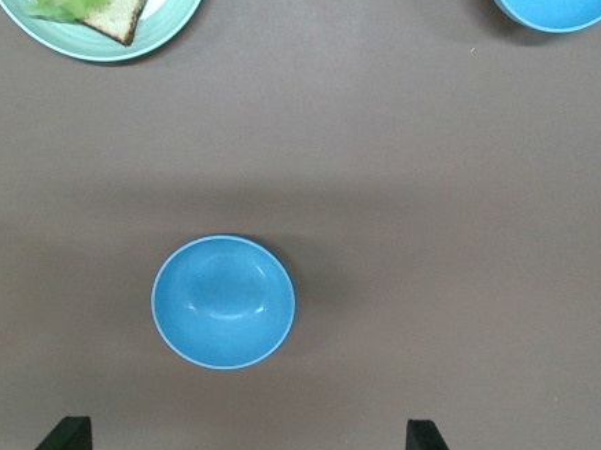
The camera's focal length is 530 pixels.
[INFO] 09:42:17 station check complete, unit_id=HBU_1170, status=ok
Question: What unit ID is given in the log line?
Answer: The unit ID is HBU_1170.

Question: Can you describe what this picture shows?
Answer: A plain grey-brown surface seen from above holds an empty blue bowl, with part of another blue bowl at the top right, a pale green plate with bread and something leafy at the top left, and two dark gripper tips at the bottom edge.

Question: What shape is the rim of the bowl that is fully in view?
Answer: Round

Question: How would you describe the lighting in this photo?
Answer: Soft and fairly dim, with blurry shadows

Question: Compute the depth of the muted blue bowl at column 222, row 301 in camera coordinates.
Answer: 53.6cm

